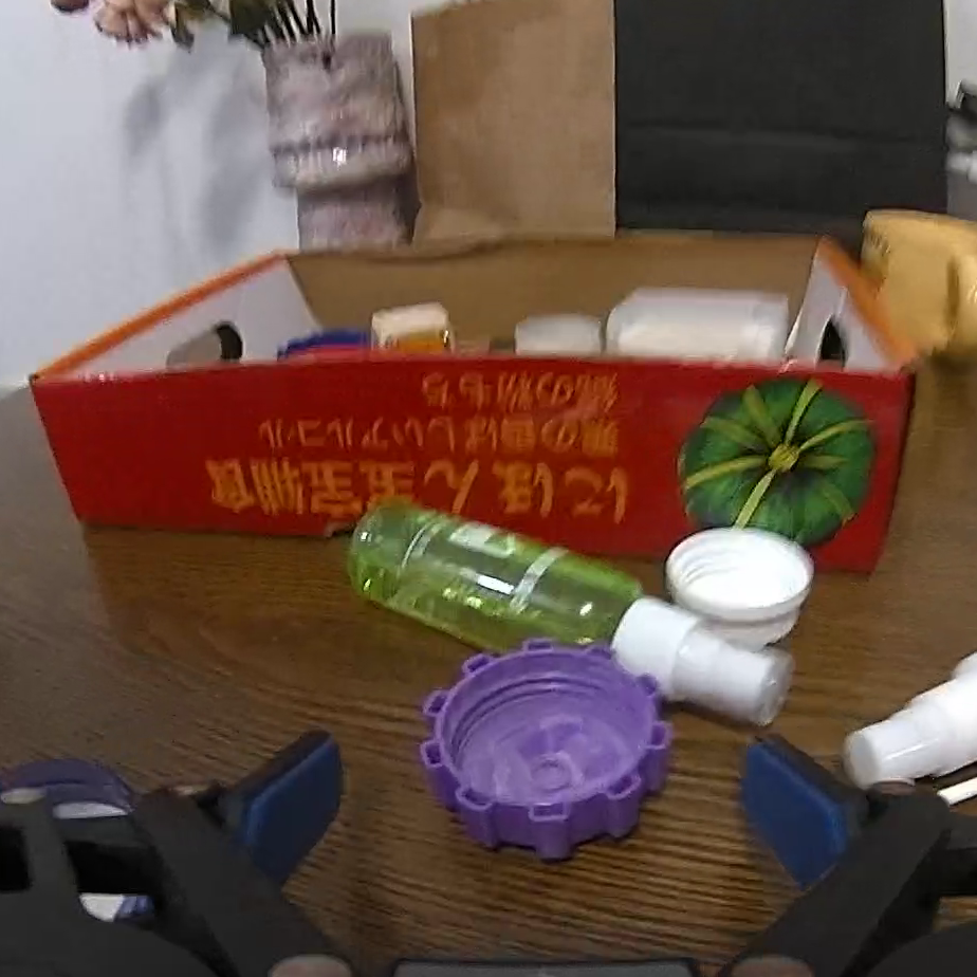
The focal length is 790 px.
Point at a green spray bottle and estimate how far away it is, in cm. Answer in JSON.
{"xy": [481, 581], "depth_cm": 20.5}
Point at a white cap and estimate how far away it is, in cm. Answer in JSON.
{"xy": [740, 586], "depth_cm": 21.3}
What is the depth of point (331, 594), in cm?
24.8
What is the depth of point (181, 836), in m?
0.077
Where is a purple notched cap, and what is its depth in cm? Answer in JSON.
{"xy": [545, 760], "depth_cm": 15.6}
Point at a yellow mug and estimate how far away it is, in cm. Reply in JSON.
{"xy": [936, 290], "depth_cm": 40.5}
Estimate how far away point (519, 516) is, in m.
0.253
